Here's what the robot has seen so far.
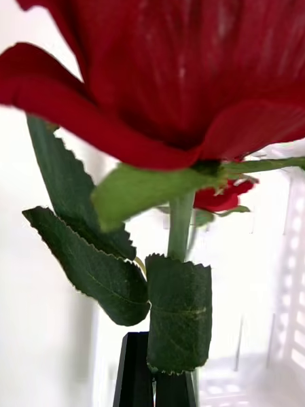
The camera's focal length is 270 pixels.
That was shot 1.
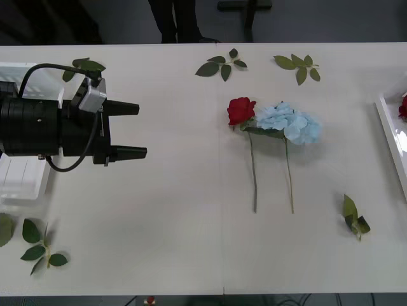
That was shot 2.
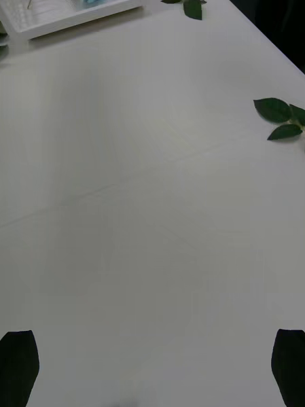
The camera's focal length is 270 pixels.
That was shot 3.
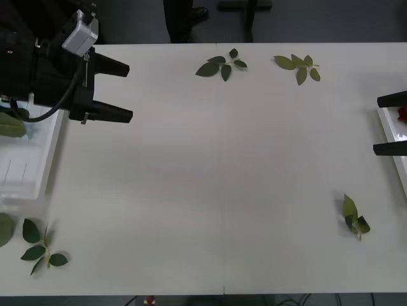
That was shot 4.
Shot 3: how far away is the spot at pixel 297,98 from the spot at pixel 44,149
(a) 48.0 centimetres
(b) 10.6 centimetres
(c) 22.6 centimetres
a
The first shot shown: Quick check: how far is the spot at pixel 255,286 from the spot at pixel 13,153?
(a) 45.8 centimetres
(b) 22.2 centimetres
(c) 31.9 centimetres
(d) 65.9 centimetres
c
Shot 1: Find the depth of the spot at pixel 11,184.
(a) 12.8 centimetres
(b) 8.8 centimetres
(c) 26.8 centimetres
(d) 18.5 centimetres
c
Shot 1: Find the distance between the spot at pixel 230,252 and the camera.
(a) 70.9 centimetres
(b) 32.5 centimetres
b
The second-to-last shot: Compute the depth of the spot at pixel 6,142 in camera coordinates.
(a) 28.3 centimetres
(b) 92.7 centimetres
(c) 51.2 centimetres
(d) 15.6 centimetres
c
